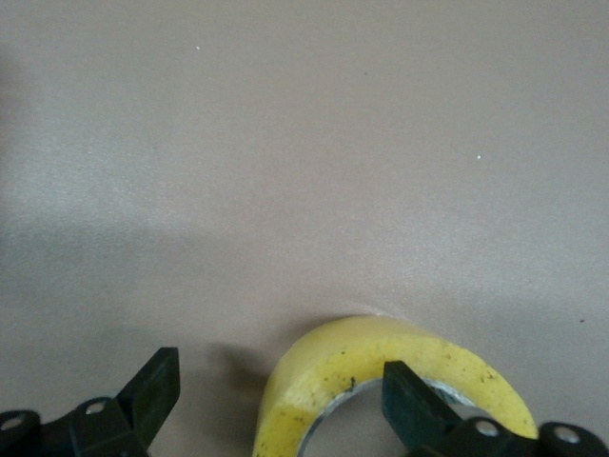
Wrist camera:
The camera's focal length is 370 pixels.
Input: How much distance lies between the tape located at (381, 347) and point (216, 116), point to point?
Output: About 13.1 cm
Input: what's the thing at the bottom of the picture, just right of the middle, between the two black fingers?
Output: a roll of yellowish tape
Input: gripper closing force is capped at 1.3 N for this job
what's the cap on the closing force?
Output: the closing force is capped at 1.3 N.
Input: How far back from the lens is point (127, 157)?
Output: About 17.7 cm
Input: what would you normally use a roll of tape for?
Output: sticking or sealing things
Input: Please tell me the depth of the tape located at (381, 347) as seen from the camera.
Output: About 13.3 cm
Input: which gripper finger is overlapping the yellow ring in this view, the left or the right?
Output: the right one
